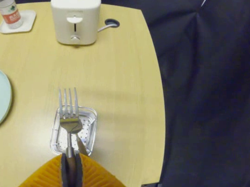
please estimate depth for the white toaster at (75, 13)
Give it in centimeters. It's roughly 29.1 cm from the lens.
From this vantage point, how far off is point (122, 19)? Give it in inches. Approximately 21.4 in.
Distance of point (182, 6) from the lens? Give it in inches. 24.8 in, roughly.
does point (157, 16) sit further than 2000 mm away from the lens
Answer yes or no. No
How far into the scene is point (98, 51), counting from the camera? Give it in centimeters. It's 43.9 cm away.
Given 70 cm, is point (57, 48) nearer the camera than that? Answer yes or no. Yes
